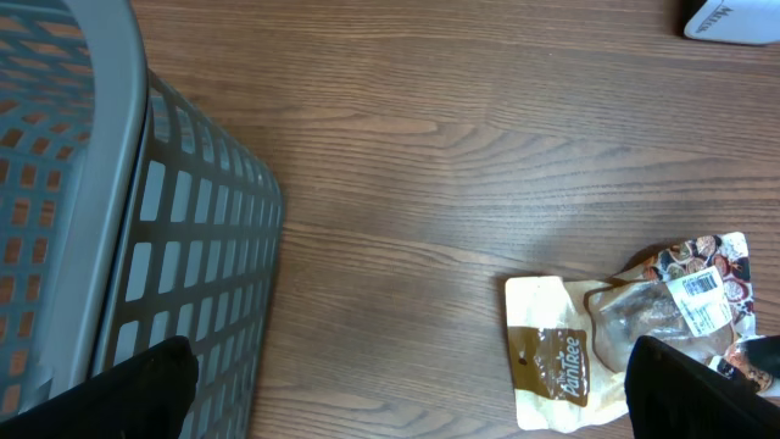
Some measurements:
Which one is the hand closer to, the grey basket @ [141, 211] or the packet @ [678, 300]?
a: the grey basket
b: the packet
Answer: a
